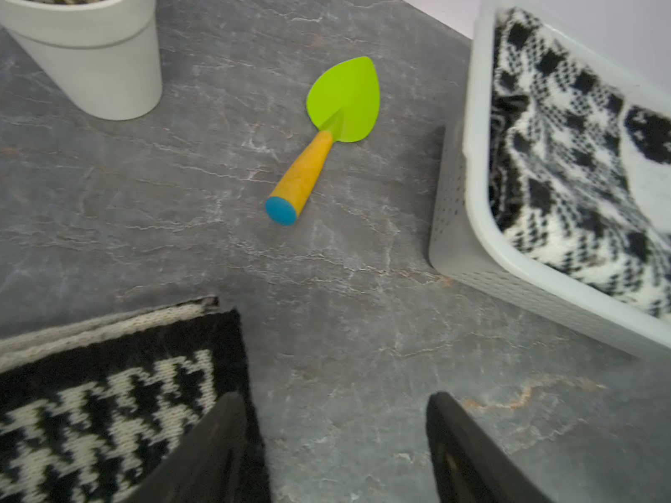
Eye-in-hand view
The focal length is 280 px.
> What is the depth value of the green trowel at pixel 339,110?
285 millimeters
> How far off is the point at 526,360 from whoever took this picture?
263 millimeters
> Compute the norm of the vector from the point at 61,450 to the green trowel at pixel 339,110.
298 millimeters
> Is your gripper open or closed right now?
It is open.
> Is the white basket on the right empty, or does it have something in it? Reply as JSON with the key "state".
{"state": "has something in it"}
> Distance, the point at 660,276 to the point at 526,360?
119 millimeters
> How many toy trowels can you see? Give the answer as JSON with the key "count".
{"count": 1}
